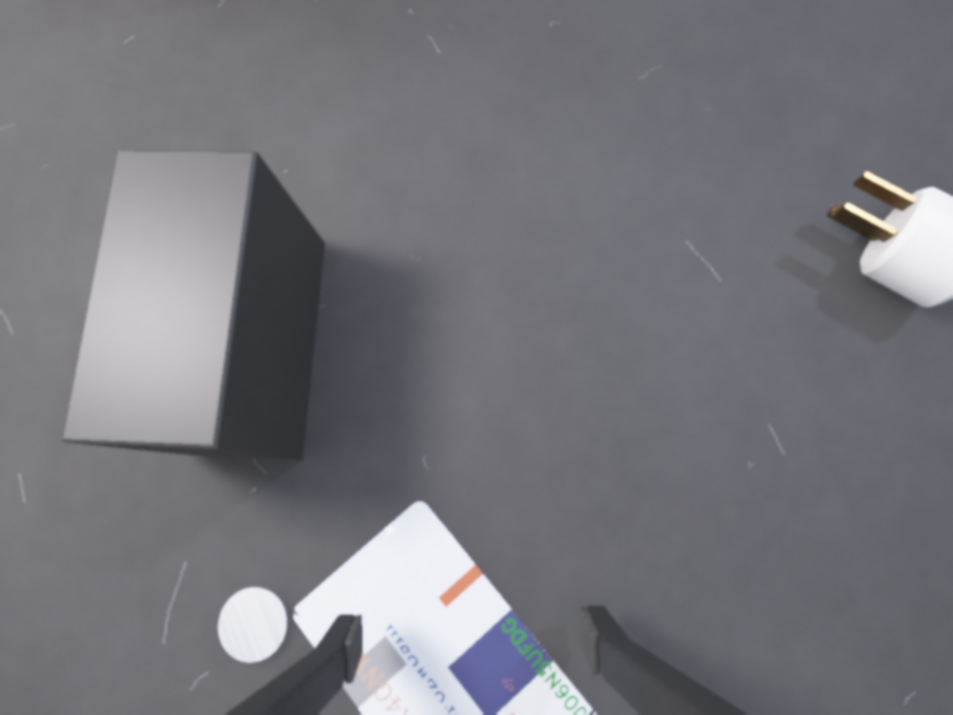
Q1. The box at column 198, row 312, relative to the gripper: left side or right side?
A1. left

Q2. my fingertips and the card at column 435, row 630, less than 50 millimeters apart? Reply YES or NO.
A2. YES

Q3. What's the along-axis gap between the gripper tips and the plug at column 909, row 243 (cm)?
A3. 0.7 centimeters

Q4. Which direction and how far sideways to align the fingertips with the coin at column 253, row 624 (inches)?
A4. 2.7 inches to the left

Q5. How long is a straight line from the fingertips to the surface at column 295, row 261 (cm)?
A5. 12.2 centimeters

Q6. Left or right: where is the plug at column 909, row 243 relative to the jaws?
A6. right

